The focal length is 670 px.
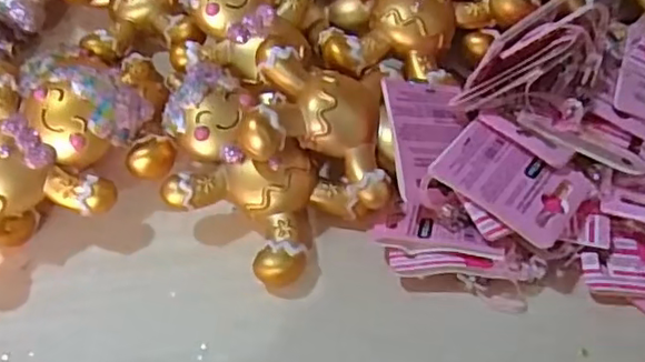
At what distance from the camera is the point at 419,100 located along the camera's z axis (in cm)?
32.2

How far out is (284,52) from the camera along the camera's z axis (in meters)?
0.332

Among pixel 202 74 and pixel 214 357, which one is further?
pixel 202 74

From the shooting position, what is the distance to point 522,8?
34.0 cm

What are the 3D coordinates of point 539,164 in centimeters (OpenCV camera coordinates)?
(10.0, -0.7, 30.7)

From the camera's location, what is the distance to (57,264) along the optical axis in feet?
1.095

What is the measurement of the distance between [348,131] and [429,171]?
45 millimetres

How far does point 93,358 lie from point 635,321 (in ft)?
0.801

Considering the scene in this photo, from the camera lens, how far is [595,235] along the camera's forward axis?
11.99 inches

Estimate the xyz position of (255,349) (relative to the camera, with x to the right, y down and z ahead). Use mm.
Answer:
(-30, 75, 299)

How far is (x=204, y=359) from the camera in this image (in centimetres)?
29.8

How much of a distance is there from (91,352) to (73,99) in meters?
0.119

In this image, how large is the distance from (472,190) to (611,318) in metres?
0.086

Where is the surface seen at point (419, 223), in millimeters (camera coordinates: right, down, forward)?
(45, 20, 312)

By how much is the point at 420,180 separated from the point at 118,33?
0.714 feet

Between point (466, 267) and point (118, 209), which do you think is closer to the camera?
point (466, 267)

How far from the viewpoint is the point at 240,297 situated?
315mm

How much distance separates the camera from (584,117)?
1.025 feet

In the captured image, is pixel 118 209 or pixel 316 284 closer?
pixel 316 284

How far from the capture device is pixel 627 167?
0.994ft

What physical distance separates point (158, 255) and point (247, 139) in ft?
0.265
